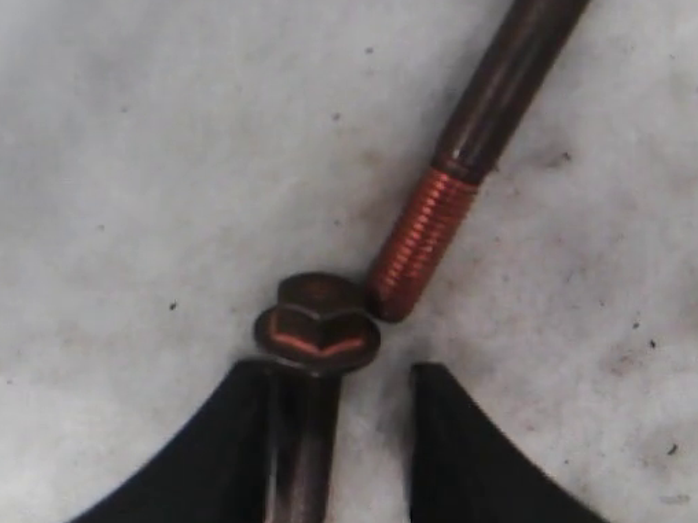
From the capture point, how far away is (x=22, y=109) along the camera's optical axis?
9.9 cm

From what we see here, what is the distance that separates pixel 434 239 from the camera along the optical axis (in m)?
0.108

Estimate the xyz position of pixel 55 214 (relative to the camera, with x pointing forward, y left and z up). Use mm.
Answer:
(106, 46, 7)

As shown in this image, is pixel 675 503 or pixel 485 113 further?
pixel 675 503

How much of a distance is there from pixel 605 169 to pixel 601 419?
50 mm

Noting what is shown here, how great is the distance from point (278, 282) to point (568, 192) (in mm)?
52

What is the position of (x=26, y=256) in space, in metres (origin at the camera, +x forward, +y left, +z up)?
(0.108, 0.051, 0.001)

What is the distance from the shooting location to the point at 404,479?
0.443ft

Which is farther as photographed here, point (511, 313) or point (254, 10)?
point (511, 313)

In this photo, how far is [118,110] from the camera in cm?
10.2

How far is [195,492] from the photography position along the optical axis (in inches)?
2.99

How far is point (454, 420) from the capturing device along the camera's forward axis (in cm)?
9.4

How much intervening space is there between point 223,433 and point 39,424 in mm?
48

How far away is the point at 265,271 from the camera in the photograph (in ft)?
0.377

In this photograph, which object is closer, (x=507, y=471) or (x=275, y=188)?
(x=507, y=471)

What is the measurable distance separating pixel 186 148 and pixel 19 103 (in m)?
0.025

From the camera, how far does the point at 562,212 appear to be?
11.9cm
